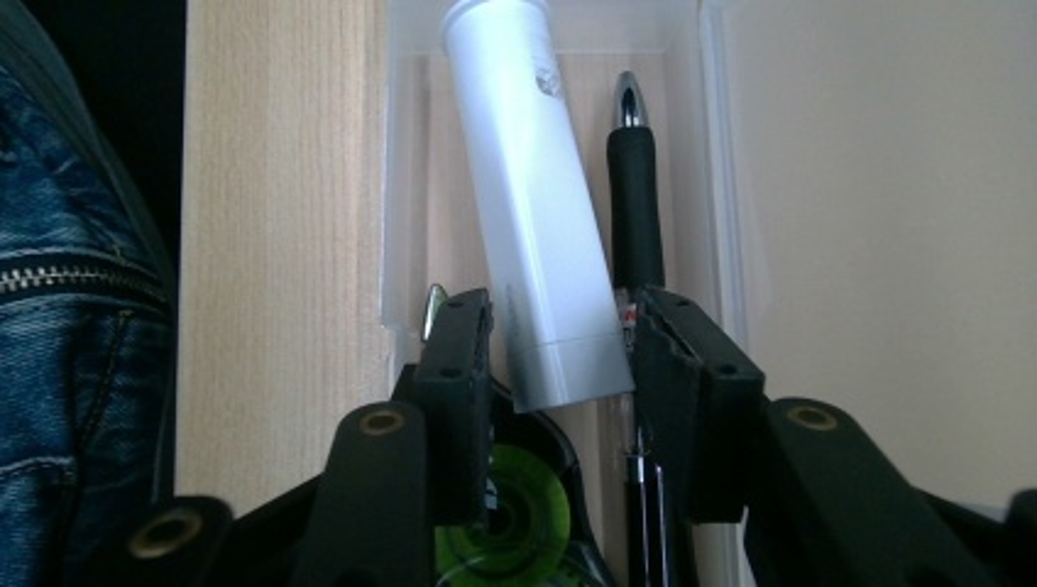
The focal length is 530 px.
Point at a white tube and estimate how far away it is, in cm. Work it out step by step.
Pixel: (546, 255)
Opposite edges: (480, 210), (585, 186)
Size in pixels = sqrt((585 - 480)^2 + (210 - 186)^2) = 108 px
Actual size: about 2.3 cm
Distance from the camera = focal length * actual size / size in pixels = 530 * 2.3 / 108 = 11.3 cm
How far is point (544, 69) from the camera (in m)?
0.12
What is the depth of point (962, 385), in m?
0.13
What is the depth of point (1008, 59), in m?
0.14
